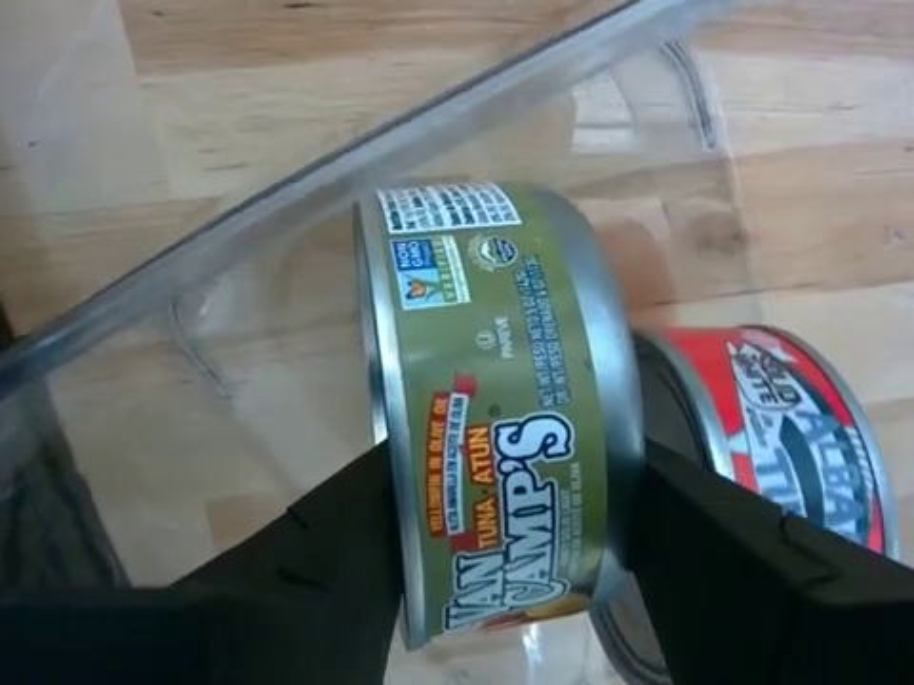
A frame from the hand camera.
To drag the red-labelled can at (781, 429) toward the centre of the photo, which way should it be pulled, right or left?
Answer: left
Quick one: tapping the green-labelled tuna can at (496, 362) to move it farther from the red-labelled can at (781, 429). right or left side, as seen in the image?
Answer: right
